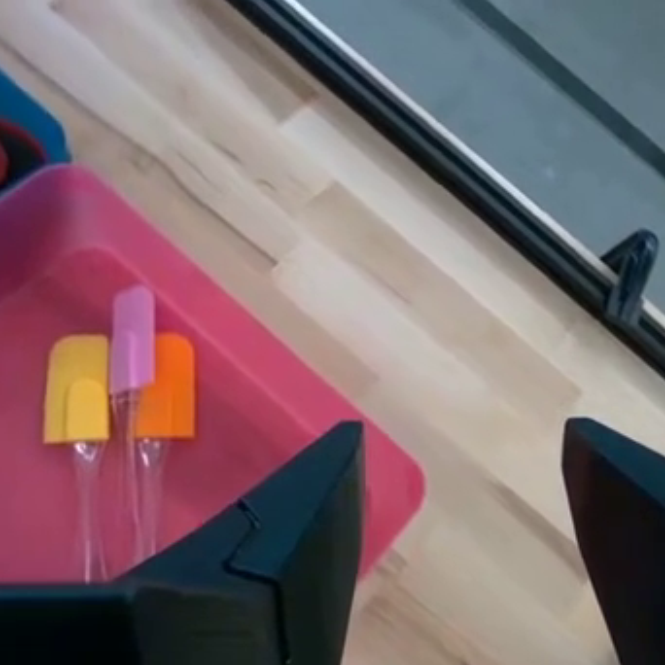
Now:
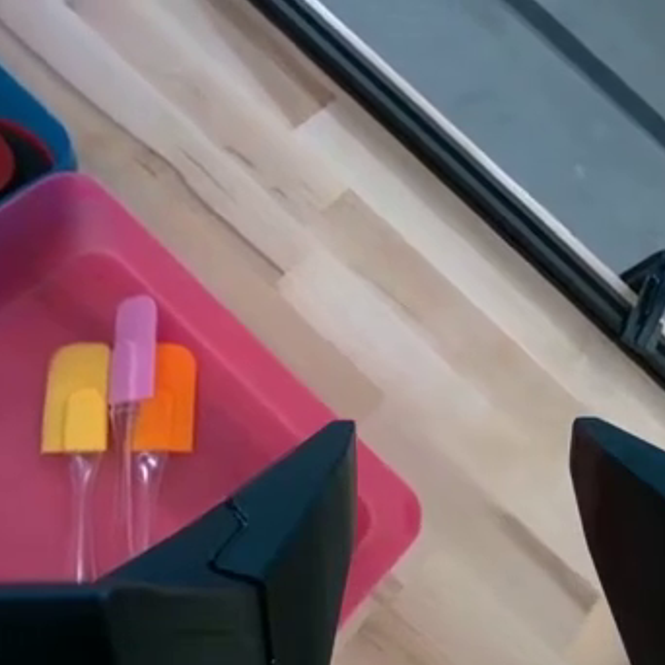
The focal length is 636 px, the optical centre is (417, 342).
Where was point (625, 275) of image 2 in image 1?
[605, 257]
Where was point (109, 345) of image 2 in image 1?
[108, 336]
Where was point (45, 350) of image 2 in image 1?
[44, 342]
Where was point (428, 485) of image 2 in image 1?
[426, 462]
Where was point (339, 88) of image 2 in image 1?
[321, 85]
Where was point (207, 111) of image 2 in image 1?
[193, 108]
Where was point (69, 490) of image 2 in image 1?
[72, 479]
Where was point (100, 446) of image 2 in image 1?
[103, 435]
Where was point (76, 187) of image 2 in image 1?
[72, 179]
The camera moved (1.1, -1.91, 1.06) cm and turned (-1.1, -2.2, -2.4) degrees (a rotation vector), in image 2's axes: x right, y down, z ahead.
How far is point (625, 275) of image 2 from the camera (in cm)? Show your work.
Same point in image 1: (605, 257)
Lens distortion: small
With the camera's turn undone = (605, 257) rotated by (1.1, 2.2, 2.4) degrees = (636, 252)
Parallax in y = 252 − 275 = -23 px
Pixels from centre = 252 − 342 = -90 px
Depth = (focal length × move down − pixels from centre × move ahead) / parallax = (636 × (-1.91) − (-90) × 1.06) / (-23) = (-1214.76 − (-95.4)) / (-23) = -1119.36 / (-23) = 48.7 cm
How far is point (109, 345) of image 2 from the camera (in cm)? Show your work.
Same point in image 1: (108, 336)
Lens distortion: small
With the camera's turn undone = (108, 336) rotated by (1.1, 2.2, 2.4) degrees = (138, 312)
Parallax in y = 312 − 345 = -33 px
Pixels from centre = 312 − 342 = -30 px
Depth = (focal length × move down − pixels from centre × move ahead) / parallax = (636 × (-1.91) − (-30) × 1.06) / (-33) = (-1214.76 − (-31.8)) / (-33) = -1182.96 / (-33) = 35.8 cm
